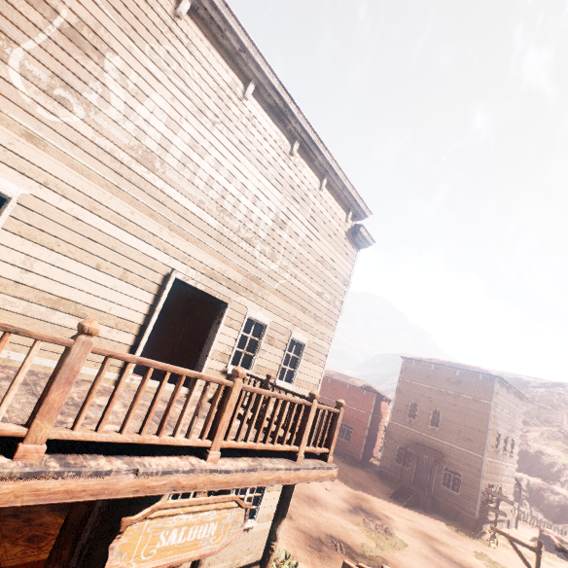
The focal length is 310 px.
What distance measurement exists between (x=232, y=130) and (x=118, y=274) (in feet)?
14.1

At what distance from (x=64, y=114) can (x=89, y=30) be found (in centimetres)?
153

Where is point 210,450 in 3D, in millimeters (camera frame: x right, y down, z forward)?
(-873, 1974, 3707)

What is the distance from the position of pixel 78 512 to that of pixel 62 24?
22.0 feet

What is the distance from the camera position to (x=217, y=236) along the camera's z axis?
7302mm

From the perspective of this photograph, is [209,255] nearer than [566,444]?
Yes

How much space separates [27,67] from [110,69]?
124 centimetres

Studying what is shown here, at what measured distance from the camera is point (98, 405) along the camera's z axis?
437 centimetres

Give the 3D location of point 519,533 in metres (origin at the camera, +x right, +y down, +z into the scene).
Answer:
(19.76, 20.88, 26.45)

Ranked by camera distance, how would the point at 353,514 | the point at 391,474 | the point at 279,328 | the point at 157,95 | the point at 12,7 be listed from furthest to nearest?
the point at 391,474 > the point at 353,514 > the point at 279,328 > the point at 157,95 > the point at 12,7

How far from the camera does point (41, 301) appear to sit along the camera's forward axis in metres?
4.91

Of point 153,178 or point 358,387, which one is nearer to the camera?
point 153,178

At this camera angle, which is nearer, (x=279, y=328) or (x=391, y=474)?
(x=279, y=328)

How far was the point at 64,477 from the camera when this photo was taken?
2.48 m

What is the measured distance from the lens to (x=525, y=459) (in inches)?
1619

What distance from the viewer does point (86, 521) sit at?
3.14 m

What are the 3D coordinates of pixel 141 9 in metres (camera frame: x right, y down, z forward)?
(-2.63, -5.07, 5.66)

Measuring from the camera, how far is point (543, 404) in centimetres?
5402

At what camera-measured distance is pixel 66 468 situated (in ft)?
8.11

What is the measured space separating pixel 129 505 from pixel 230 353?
3.56 metres

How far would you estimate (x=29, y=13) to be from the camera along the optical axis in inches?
178

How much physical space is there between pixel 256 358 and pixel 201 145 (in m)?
5.46

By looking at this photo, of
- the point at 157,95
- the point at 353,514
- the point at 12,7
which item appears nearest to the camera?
the point at 12,7
